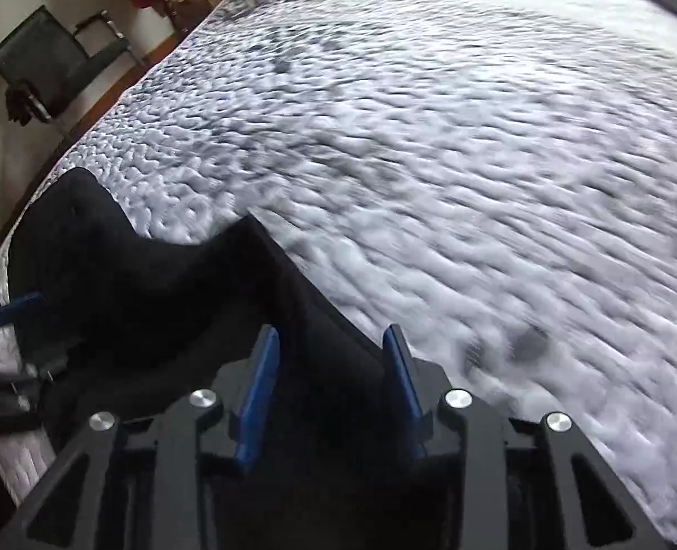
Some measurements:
Along the optical axis, the point at (64, 116) lies beyond the point at (348, 150) by 101.5 cm.
Along the optical axis, the point at (67, 126) lies beyond the pants located at (150, 276) by 111.5 cm.
Along the optical axis, the point at (68, 101) lies beyond the point at (88, 407) by 86.8 cm.
